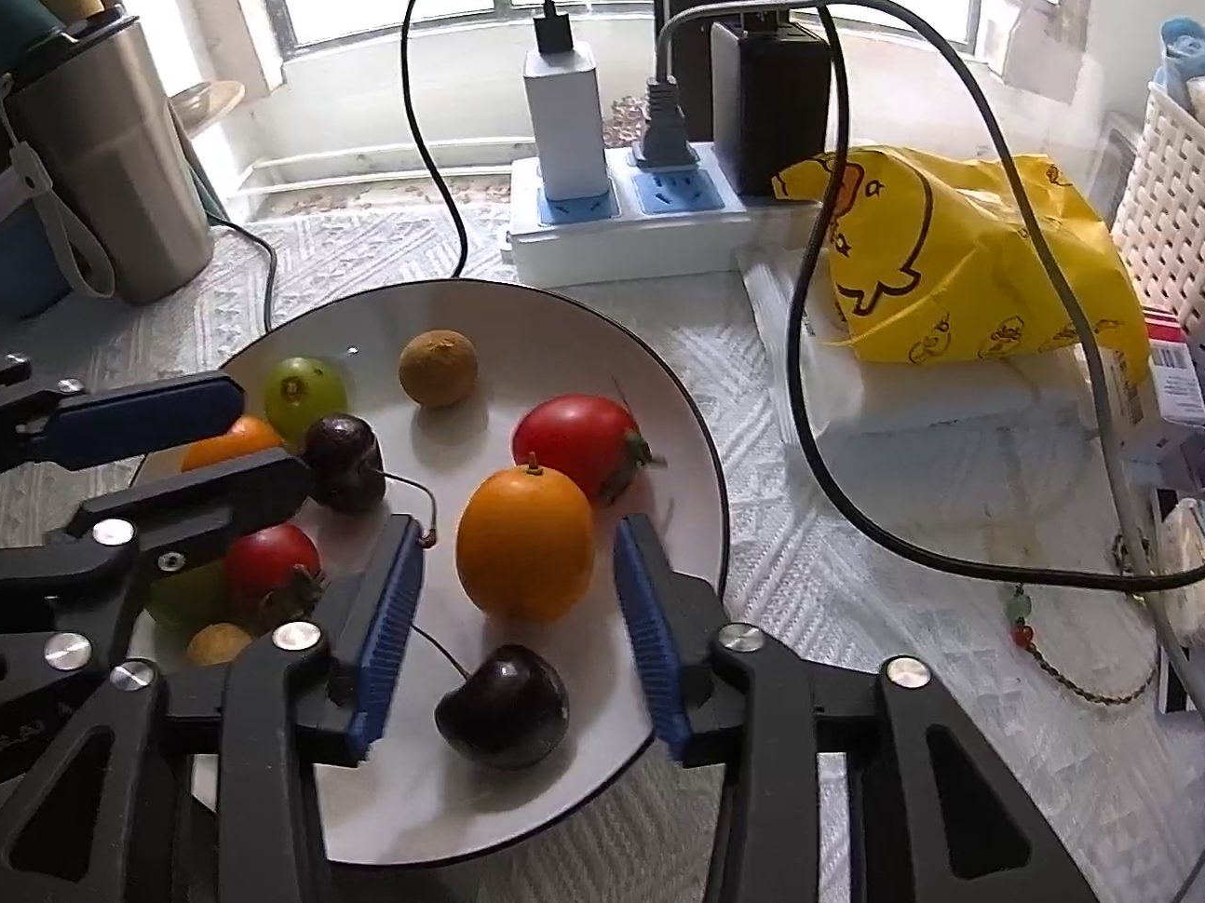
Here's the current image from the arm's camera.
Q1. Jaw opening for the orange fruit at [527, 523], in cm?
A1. It's about 3.0cm across.

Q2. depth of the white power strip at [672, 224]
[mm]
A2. The depth is 208mm.

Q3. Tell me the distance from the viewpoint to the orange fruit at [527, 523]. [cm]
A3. It's roughly 11.8cm from the lens.

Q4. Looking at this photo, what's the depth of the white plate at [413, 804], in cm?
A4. Its depth is about 10.0cm.

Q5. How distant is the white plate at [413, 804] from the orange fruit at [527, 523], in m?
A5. About 0.071m apart.

